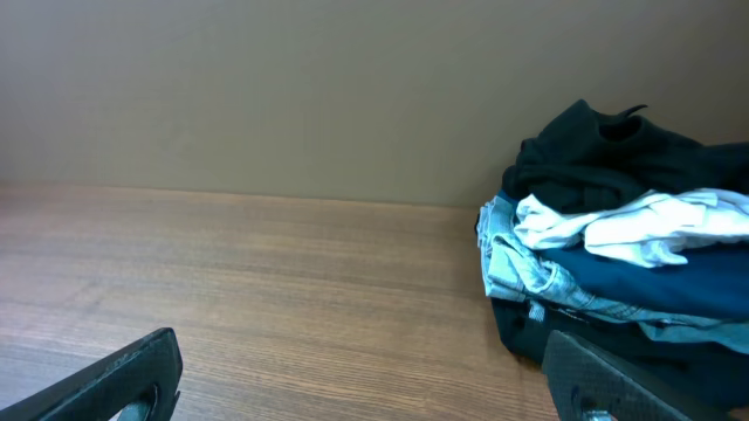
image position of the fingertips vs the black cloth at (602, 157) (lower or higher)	lower
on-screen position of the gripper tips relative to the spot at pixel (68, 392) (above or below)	above
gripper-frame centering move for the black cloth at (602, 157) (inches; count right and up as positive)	8.5, -1.2
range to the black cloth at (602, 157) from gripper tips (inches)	13.7
